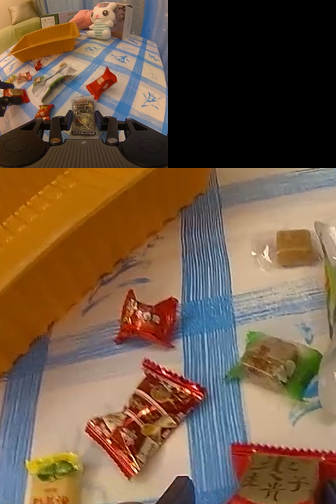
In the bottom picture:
Query: Does the camera see pixel 224,311 at a greater distance than pixel 158,428?
Result: Yes
Query: What is the depth value of pixel 113,171?
Result: Roughly 37.7 cm
Query: What's the z-distance of pixel 94,336 from the camera?
Result: Roughly 26.4 cm
Query: Which is closer to the camera if you compare pixel 182,424 and pixel 85,343?
Result: Pixel 182,424
Query: How far does the camera sit from pixel 85,249?
Result: Roughly 26.0 cm
Query: how far pixel 85,249 from pixel 94,336
Result: Roughly 5.1 cm
